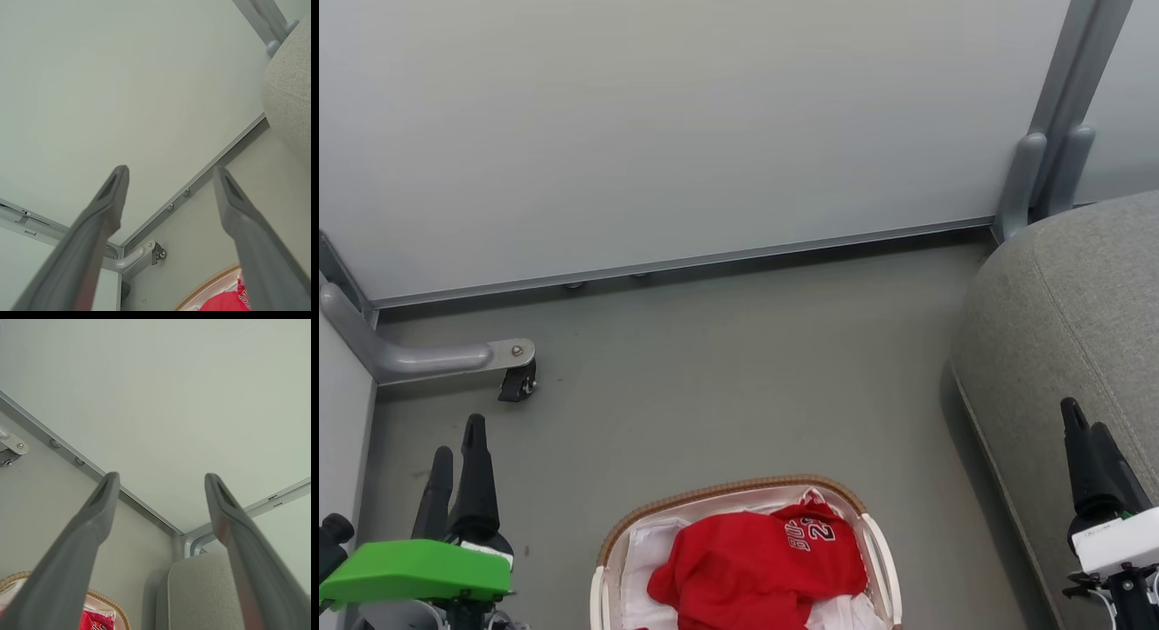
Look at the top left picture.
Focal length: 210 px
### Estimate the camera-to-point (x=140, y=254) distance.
0.808 metres.

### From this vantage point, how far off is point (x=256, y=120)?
0.701 metres.

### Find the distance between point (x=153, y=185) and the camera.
0.811 metres.

